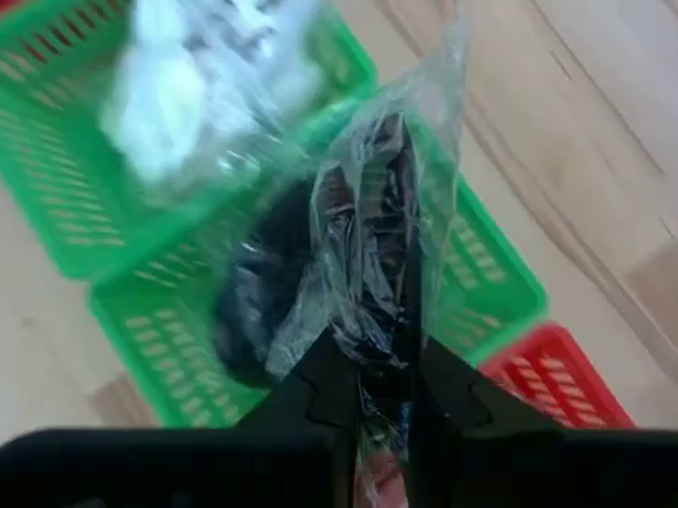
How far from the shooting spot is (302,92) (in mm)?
194

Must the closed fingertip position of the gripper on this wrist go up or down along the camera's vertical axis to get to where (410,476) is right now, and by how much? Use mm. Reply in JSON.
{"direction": "down", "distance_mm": 20}

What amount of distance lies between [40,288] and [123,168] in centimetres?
7.6

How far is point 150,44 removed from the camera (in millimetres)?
192

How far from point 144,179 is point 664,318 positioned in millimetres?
269

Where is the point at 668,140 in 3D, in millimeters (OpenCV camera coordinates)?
(178, -61, 249)

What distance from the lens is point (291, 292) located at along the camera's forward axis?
0.19m

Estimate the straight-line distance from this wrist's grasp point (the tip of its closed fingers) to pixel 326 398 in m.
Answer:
0.04

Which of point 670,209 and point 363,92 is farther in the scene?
point 670,209

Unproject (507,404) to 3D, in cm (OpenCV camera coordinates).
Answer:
(2.4, 2.2, 6.6)

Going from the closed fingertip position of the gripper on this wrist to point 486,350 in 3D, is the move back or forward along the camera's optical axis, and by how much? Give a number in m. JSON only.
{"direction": "forward", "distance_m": 0.070}

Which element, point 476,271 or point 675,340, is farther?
point 675,340

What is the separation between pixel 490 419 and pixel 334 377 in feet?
0.08

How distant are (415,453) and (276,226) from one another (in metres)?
0.12

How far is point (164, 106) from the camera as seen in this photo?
7.50 inches

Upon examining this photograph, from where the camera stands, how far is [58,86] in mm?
225

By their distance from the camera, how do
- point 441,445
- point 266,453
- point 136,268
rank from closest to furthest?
point 266,453
point 441,445
point 136,268

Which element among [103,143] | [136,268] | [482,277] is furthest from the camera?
[103,143]

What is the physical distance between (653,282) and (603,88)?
0.11 meters

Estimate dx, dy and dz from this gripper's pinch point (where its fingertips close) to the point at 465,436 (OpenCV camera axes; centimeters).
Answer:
(0.8, 0.4, -5.2)

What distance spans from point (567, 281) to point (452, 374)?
193mm

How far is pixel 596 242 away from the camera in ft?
0.80

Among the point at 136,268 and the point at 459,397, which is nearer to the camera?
the point at 459,397

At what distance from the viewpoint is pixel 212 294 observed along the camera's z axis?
233mm

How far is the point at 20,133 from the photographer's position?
0.20 metres

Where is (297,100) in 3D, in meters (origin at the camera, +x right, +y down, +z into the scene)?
(-0.017, -0.064, 0.190)

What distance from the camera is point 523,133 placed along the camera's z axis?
0.25 m
